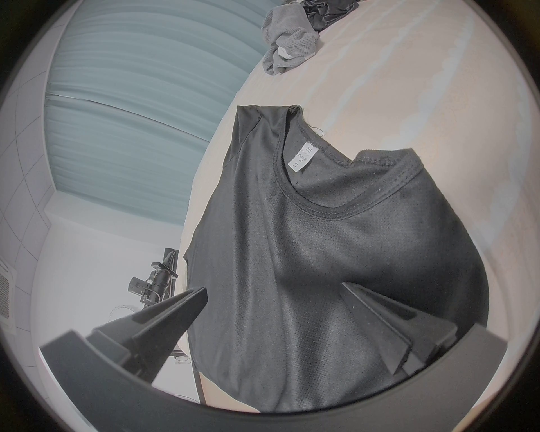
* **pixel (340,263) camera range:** 9 centimeters
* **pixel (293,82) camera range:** 21 centimeters
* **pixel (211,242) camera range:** 31 centimeters
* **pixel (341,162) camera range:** 10 centimeters
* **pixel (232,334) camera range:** 17 centimeters
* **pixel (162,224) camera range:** 211 centimeters
